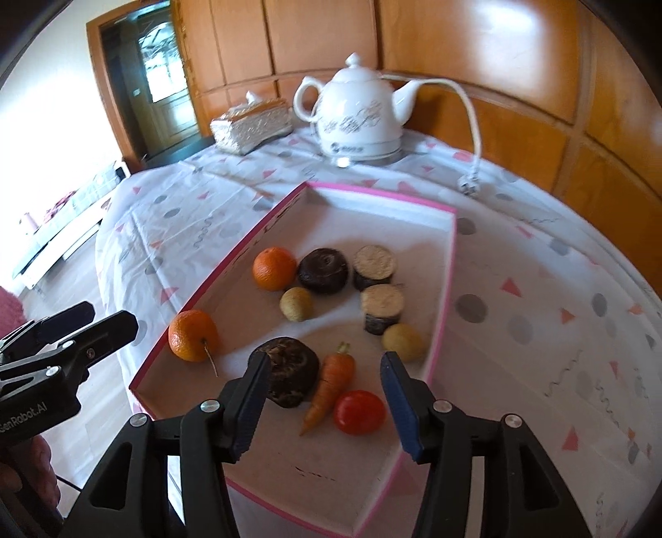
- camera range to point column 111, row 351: 96 millimeters
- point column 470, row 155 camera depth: 340 millimeters
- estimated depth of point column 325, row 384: 152 millimeters
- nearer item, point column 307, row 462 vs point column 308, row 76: point column 307, row 462
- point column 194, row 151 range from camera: 610 millimeters
